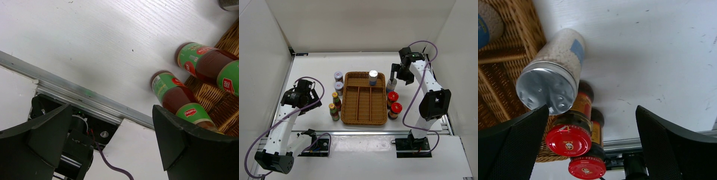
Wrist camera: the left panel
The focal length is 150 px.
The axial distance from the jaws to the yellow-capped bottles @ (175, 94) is 5.6 cm.
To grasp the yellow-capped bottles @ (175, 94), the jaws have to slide right.
